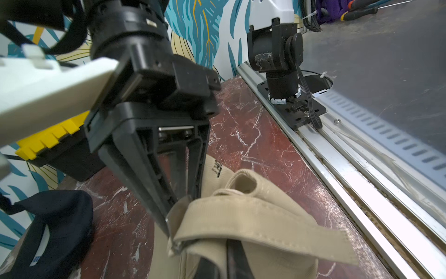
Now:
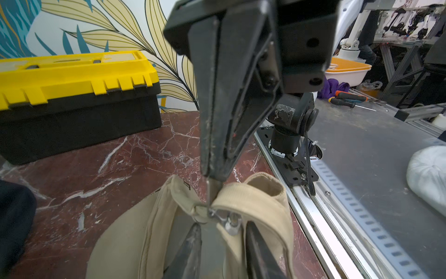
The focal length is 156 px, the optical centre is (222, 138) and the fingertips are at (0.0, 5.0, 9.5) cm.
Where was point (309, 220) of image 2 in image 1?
[316, 155]
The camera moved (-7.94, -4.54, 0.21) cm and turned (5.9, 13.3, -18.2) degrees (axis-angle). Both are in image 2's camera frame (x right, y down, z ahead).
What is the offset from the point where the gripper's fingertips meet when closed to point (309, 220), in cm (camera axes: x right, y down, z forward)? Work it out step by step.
In image 1: (316, 155)
Lens distortion: small
With the camera's turn undone = (316, 155) rotated by (-5.9, -13.3, 18.2) degrees = (263, 190)
Shift in x = 263 - 309 = -46 px
Pixels from centre = 263 - 222 = 41 px
Depth = (focal length * move right - pixels from centre * move ahead) / shift = (156 * (-7.94) - 41 * 0.21) / (-46) = (-1238.64 - 8.61) / (-46) = -1247.25 / (-46) = 27.1 cm
Right of the camera ~ 15.0 cm
Down from the camera ~ 13.4 cm
Offset = (right, down, depth) - fingertips = (15.0, 13.4, 27.1) - (0.0, 5.0, 9.5) = (15.0, 8.4, 17.6) cm
If I closed now, would that point be between the fingertips? no
